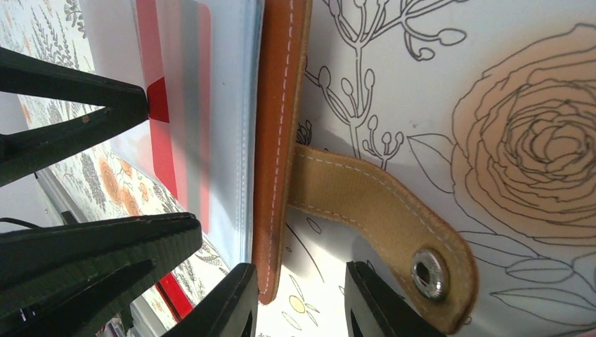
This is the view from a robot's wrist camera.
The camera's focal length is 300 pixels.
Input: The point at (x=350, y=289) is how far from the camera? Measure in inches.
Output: Roughly 3.4 in.
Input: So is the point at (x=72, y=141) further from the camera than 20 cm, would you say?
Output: no
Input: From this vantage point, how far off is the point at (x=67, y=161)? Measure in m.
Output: The point at (x=67, y=161) sits about 0.353 m away.
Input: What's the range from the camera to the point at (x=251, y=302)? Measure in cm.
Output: That's 8.7 cm.
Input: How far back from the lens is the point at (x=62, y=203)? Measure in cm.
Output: Depth: 45.8 cm.
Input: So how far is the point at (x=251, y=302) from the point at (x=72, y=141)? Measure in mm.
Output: About 104 mm, straight-line.
